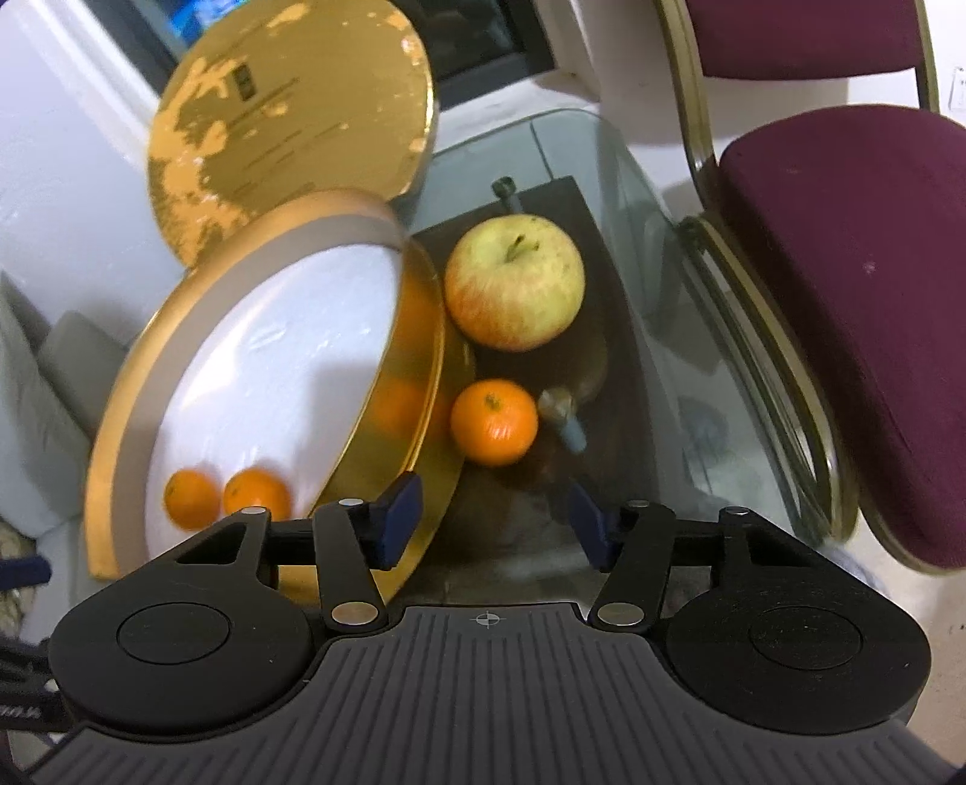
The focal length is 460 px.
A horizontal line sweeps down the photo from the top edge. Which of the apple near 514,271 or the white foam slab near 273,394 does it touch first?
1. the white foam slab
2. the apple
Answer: 2.
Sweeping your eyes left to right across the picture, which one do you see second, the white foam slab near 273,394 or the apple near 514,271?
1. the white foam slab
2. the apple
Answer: 2.
